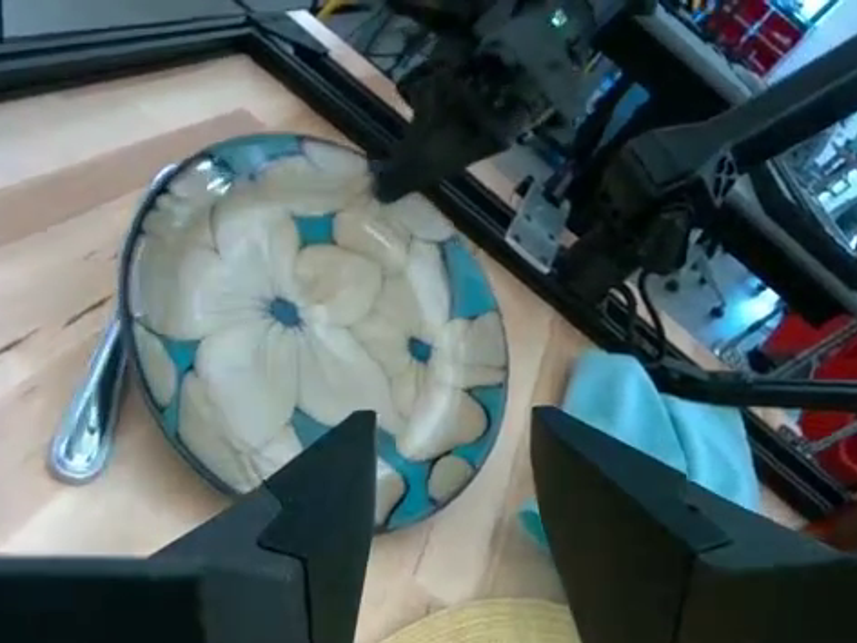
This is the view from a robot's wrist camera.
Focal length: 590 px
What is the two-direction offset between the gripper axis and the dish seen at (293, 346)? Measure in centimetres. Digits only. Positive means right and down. [-6.8, 5.7]
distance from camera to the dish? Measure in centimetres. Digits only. 31.1
